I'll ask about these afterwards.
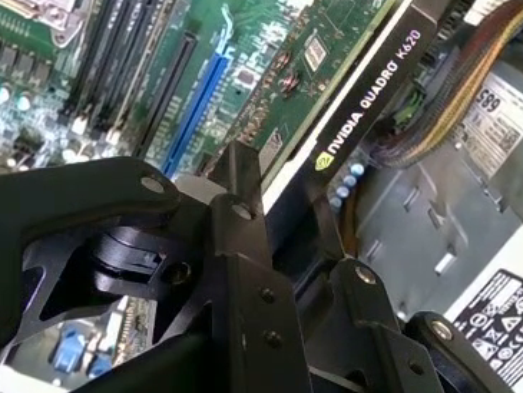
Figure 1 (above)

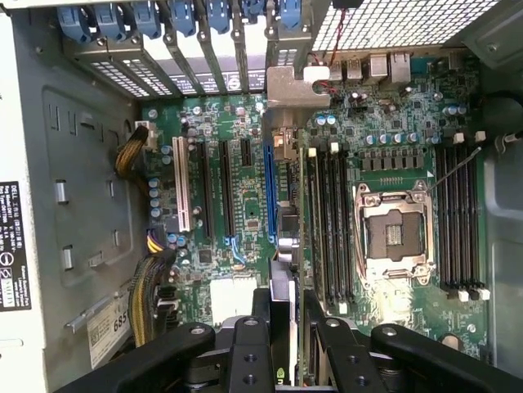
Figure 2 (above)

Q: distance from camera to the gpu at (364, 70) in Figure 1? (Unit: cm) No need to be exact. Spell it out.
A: Thirteen centimetres.
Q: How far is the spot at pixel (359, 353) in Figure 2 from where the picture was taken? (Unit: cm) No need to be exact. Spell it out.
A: Nine centimetres.
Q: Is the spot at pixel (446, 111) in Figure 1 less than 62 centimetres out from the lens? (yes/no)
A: Yes.
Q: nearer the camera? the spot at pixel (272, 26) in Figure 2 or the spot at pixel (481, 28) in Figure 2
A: The spot at pixel (272, 26) in Figure 2.
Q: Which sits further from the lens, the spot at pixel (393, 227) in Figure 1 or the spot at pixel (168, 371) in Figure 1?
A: The spot at pixel (393, 227) in Figure 1.
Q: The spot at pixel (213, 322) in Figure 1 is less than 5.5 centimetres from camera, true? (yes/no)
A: No.
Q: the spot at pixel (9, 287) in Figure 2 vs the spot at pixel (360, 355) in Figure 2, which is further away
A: The spot at pixel (9, 287) in Figure 2.
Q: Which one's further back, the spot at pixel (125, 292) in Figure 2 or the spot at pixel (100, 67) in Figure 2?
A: The spot at pixel (125, 292) in Figure 2.
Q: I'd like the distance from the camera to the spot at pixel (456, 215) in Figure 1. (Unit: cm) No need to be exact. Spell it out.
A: Twenty-seven centimetres.
